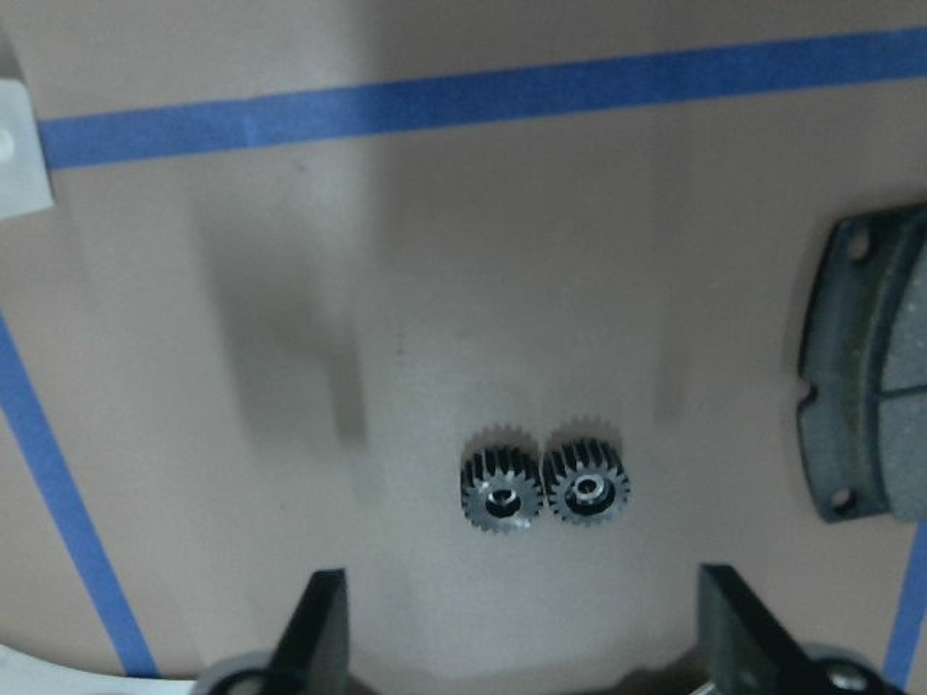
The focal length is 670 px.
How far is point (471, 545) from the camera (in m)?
0.19
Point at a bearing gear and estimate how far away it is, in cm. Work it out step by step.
Location: (587, 484)
Endpoints: (572, 441), (599, 522)
Apparent size = √((599 - 572)² + (522 - 441)²) = 85 px
Real size ≈ 2.3 cm
Distance from the camera = focal length × real size / apparent size = 670 × 2.3 / 85 = 18.1 cm
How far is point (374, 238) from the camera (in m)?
0.15
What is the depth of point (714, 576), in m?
0.14
